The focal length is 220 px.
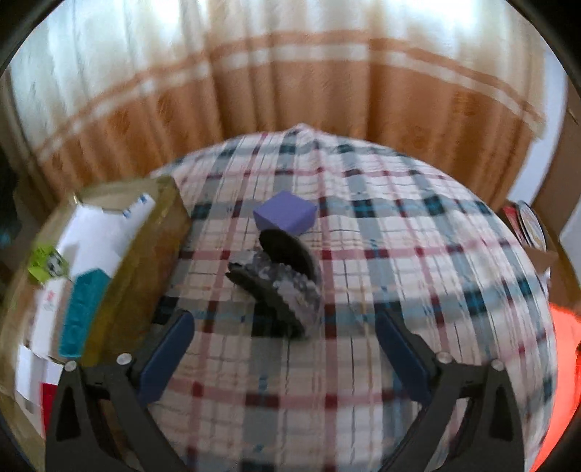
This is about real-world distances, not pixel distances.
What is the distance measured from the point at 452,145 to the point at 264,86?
55.7 centimetres

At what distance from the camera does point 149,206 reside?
161 mm

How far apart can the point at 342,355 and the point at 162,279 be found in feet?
0.47

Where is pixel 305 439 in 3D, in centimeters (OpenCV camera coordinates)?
(1.2, 10.8, 9.1)

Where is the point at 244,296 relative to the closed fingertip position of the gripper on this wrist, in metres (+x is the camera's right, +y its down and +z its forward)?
(-0.028, -0.001, 0.024)

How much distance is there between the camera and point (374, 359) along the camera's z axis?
0.12 metres

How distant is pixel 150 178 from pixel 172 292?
0.11m

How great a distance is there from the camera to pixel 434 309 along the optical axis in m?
0.13

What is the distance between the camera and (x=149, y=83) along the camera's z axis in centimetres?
32.1

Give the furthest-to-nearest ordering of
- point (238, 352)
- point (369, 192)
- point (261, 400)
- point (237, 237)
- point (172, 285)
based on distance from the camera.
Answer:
point (369, 192) → point (237, 237) → point (172, 285) → point (238, 352) → point (261, 400)

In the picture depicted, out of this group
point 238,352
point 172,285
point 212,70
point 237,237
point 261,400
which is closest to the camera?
point 261,400

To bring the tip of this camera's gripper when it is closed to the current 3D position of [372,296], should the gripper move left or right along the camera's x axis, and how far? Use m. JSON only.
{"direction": "right", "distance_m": 0.062}

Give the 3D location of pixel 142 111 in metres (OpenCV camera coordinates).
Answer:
(-0.398, -0.384, 0.440)

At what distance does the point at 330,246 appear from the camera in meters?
0.18

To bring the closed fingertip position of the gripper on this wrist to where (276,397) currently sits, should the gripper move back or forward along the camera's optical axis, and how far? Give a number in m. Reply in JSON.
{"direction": "back", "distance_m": 0.021}

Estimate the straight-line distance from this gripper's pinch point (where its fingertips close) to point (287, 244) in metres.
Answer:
0.04

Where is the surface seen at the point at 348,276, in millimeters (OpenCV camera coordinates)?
(47, 21, 158)

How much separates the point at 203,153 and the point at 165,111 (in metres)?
0.27

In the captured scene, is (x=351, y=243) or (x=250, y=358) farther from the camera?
(x=351, y=243)

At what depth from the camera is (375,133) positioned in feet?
1.42

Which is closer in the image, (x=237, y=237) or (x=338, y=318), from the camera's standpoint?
(x=338, y=318)

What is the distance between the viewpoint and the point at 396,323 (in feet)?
0.28

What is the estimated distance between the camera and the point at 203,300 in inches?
6.06

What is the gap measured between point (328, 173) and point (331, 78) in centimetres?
27.6

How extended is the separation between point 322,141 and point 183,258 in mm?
230

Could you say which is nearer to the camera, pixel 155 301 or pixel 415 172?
pixel 155 301

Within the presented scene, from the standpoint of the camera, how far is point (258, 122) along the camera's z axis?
43.7 centimetres
